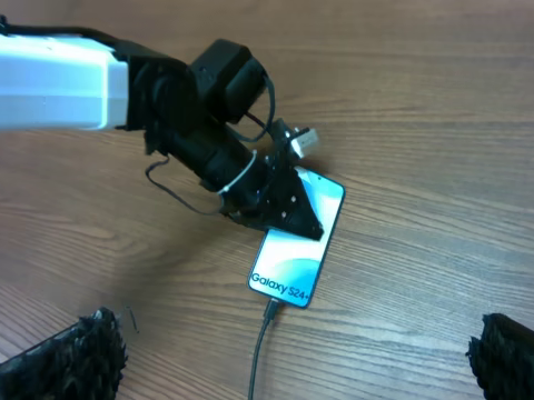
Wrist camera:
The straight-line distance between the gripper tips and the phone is 34 centimetres.
